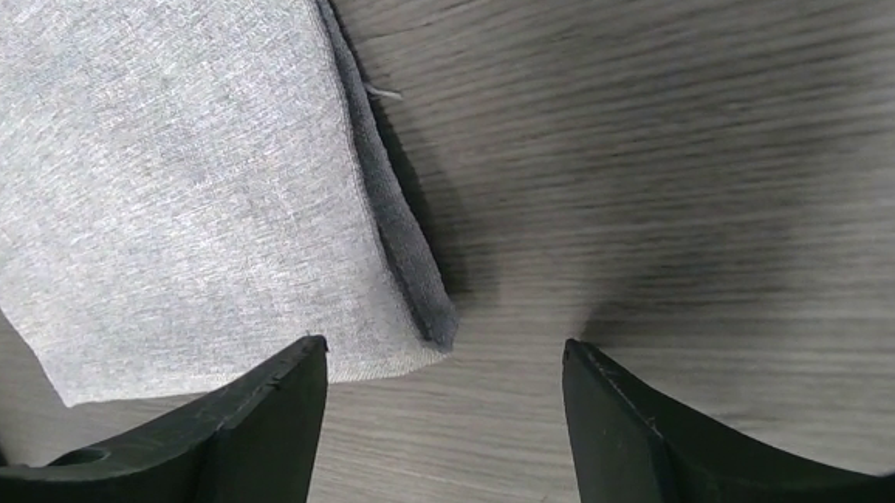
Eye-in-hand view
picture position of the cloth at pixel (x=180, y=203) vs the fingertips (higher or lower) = Higher.
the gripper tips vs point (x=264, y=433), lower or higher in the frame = Higher.
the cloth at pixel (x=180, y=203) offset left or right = Left 3.4 in.
